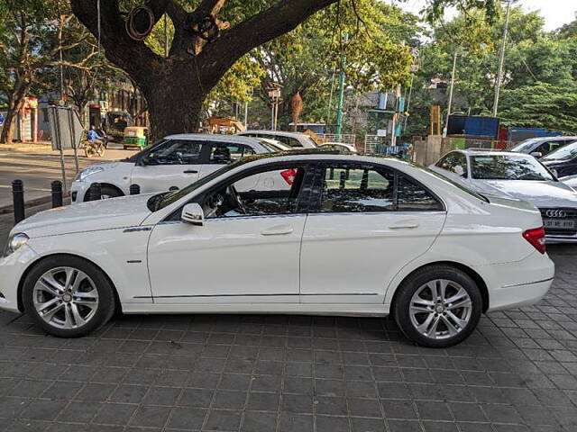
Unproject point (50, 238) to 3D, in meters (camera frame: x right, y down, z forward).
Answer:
(-1.85, 0.17, 3.96)

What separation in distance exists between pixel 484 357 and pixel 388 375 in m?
0.90

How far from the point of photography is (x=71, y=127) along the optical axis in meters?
10.4

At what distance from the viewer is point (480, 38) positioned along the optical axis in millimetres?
14156

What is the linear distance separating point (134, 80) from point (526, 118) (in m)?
29.8

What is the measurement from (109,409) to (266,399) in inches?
38.0

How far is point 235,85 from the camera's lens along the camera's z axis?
69.8 ft

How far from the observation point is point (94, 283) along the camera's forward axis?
399 cm

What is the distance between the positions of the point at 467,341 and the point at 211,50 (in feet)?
25.4

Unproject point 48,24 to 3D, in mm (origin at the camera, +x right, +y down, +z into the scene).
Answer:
(-13164, -10496, 27828)

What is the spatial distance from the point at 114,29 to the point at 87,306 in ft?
25.5

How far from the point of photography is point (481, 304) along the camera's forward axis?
13.3 ft

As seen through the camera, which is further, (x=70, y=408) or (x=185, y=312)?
(x=185, y=312)

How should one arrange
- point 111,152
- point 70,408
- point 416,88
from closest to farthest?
1. point 70,408
2. point 111,152
3. point 416,88

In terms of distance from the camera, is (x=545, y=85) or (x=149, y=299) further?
(x=545, y=85)

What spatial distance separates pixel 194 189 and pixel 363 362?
194cm

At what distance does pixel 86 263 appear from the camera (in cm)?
397

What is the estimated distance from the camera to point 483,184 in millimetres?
7785

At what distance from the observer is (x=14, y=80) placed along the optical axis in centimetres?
2994

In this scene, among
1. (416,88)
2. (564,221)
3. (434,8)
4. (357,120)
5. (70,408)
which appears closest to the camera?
(70,408)

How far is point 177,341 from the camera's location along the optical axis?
409 centimetres

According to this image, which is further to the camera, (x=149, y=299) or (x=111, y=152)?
(x=111, y=152)

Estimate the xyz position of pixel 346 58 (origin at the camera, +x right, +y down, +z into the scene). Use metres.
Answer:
(1.84, -4.98, 16.09)
